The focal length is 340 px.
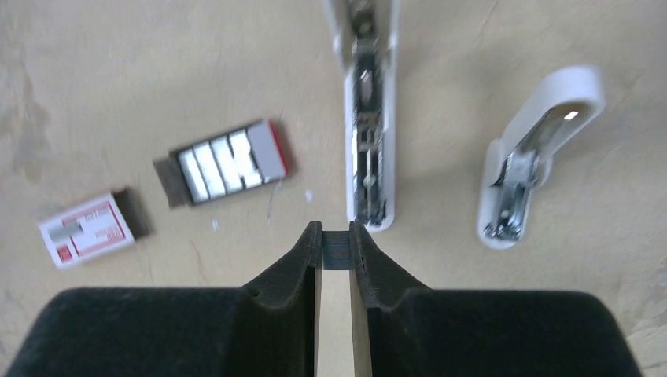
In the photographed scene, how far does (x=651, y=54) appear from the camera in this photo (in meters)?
0.186

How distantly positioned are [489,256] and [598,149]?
0.089m

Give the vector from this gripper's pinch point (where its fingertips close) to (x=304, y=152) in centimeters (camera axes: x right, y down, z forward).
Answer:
(-2.1, -4.2, 7.2)

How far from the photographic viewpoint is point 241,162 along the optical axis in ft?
0.719

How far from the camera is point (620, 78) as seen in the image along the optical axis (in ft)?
0.624

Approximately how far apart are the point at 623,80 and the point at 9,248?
43.9 centimetres

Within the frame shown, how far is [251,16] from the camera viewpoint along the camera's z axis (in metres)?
0.210

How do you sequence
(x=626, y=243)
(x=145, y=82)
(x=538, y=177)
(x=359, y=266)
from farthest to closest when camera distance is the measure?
(x=145, y=82)
(x=626, y=243)
(x=538, y=177)
(x=359, y=266)

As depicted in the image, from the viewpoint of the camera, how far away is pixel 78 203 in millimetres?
250

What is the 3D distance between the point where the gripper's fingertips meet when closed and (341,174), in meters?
0.077

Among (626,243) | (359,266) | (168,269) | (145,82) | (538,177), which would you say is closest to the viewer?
(359,266)

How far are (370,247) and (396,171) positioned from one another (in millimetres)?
114

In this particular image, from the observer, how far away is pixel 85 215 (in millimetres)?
233

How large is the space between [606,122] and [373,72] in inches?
5.59

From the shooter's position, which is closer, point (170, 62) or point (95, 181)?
point (170, 62)

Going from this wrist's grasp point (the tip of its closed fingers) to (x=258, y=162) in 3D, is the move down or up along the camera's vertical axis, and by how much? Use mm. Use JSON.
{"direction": "up", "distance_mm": 35}

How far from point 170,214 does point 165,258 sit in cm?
3.4

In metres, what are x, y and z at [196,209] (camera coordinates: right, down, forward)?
(-0.101, 0.010, 0.239)

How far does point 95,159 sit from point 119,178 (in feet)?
0.073

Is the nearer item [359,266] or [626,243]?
[359,266]

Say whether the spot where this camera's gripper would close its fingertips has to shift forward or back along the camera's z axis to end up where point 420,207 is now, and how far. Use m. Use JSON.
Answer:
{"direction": "forward", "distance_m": 0.069}

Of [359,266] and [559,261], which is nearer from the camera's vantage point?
[359,266]

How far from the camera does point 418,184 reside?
0.708 ft

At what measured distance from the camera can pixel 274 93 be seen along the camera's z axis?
0.712ft

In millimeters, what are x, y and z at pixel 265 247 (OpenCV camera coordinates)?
(-52, 37, 237)

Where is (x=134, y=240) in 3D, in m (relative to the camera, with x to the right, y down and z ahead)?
(-0.148, 0.033, 0.244)

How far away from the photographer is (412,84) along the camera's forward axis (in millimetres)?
206
